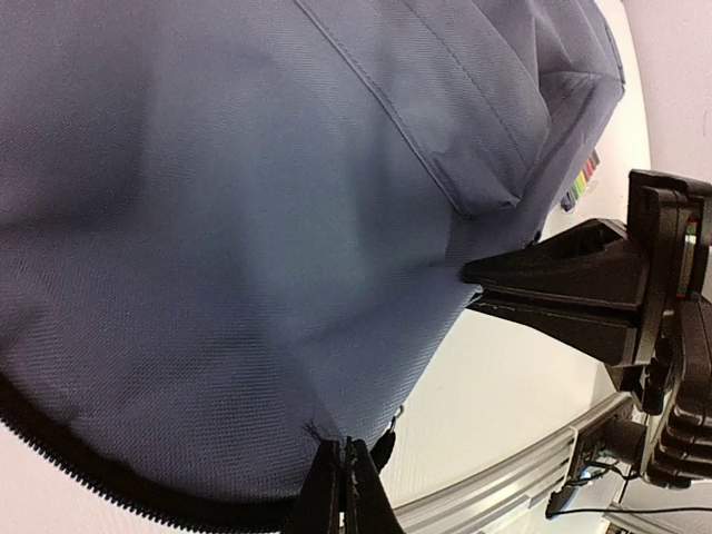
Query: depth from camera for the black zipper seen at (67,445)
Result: approximately 81mm
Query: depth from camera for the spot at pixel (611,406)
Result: approximately 443mm
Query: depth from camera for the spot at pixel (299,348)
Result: approximately 131mm
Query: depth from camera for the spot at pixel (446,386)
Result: approximately 288mm
